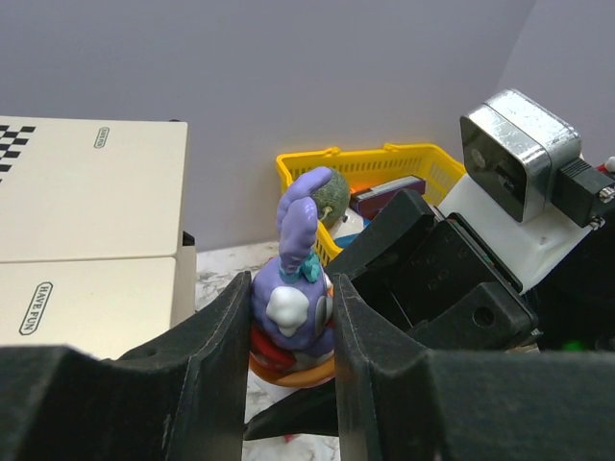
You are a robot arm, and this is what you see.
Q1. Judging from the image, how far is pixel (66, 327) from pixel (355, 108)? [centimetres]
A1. roughly 71.9 cm

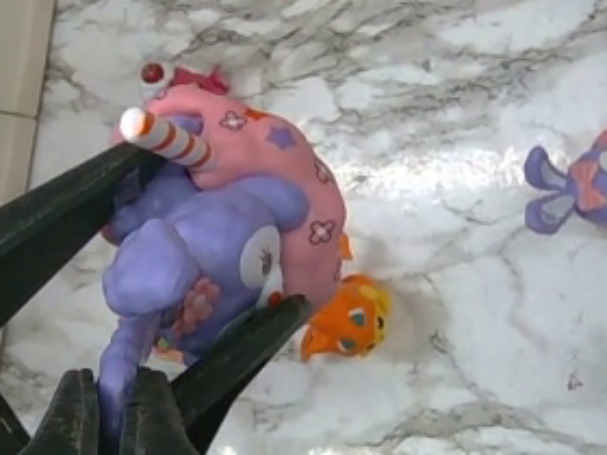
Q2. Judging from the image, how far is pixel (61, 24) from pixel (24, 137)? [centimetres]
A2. roughly 8.5 cm

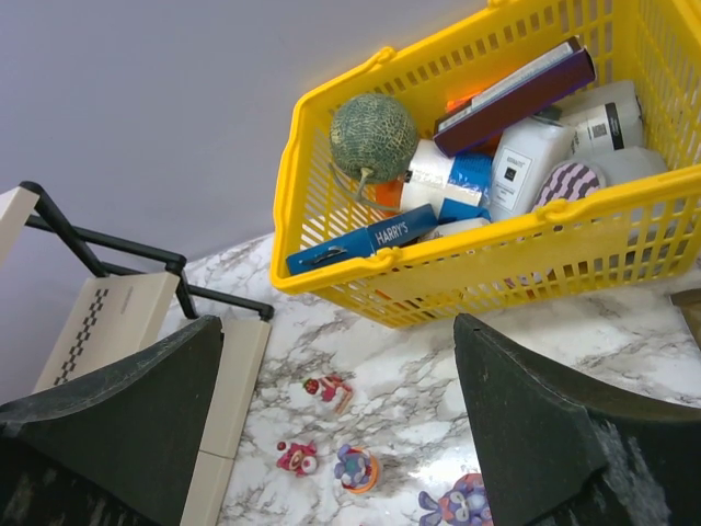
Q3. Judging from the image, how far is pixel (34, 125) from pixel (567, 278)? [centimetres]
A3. roughly 82.8 cm

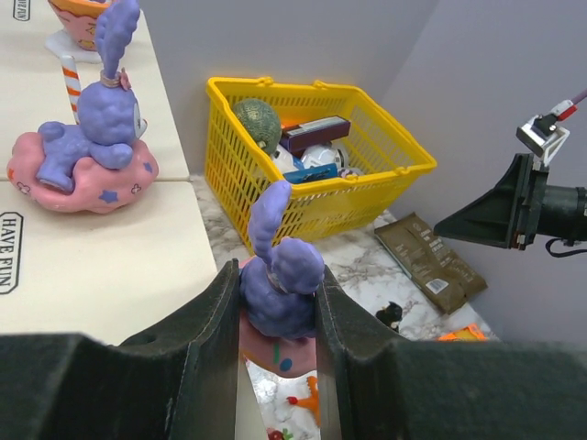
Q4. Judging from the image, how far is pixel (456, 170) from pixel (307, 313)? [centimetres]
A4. roughly 93.0 cm

